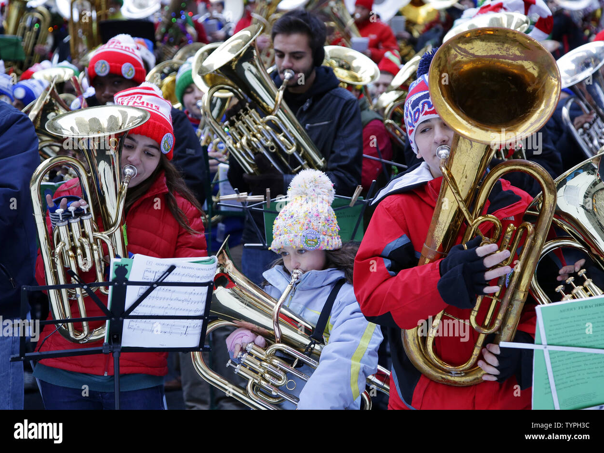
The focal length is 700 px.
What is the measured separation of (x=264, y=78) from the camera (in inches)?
164

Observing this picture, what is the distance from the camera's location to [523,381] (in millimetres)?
2365

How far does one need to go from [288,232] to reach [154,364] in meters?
0.83

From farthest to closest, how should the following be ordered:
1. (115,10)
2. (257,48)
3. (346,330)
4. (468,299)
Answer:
(115,10)
(257,48)
(346,330)
(468,299)

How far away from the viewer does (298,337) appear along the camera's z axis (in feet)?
10.2

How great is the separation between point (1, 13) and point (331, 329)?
7649mm

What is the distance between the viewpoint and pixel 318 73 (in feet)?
14.4

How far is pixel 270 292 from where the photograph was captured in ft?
10.8

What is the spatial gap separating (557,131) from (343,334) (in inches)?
105

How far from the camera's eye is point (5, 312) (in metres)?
2.96

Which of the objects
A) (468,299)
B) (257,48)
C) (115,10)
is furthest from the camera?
(115,10)

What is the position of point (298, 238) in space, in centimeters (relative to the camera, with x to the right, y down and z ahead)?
(-2, 5, 316)

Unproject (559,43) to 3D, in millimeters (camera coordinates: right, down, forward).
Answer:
(2667, -1890, 7243)

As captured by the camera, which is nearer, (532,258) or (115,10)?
(532,258)

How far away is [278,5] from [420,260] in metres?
6.86

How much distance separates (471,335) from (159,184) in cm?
159

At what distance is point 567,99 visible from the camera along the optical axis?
4739mm

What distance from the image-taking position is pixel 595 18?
9017 millimetres

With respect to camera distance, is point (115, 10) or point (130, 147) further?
point (115, 10)

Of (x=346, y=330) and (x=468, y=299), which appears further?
(x=346, y=330)

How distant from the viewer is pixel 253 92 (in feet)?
13.6

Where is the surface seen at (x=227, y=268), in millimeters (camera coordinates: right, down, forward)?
(-346, 195, 3256)
